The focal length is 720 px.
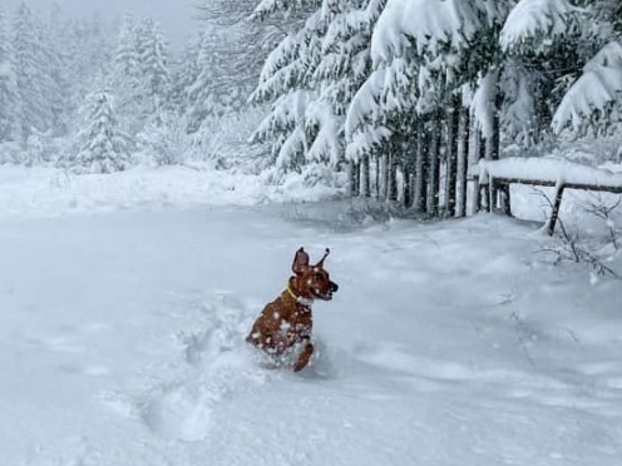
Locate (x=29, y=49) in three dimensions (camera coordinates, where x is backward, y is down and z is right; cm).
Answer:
(-5687, -1466, -2245)

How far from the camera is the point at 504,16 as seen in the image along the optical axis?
8.17m

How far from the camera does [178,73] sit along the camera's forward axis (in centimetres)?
5270

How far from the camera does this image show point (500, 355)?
5669 millimetres

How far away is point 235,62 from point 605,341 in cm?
1470

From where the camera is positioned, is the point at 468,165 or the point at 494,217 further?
the point at 468,165

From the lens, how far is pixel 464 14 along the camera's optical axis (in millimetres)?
7745

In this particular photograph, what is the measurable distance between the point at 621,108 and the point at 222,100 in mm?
36120

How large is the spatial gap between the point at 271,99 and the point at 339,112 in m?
3.65

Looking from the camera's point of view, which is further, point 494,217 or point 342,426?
point 494,217

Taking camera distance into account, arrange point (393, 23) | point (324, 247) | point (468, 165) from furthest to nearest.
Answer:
point (468, 165) → point (324, 247) → point (393, 23)

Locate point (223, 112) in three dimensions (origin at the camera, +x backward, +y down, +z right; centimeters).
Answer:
(-4223, -700, -510)

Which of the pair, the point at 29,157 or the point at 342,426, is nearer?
the point at 342,426

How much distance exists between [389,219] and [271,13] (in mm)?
5558

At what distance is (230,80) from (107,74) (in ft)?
122

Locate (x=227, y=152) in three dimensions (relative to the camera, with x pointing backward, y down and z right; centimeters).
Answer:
(-3173, -353, -367)

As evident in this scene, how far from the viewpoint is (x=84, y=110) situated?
38.6 m

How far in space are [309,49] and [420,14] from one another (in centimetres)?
640

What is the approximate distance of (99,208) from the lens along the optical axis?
14.1m

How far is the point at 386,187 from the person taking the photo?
49.1ft

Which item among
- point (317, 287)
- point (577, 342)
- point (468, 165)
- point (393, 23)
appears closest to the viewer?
point (317, 287)

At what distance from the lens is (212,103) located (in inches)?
1719

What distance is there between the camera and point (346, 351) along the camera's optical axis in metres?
5.67
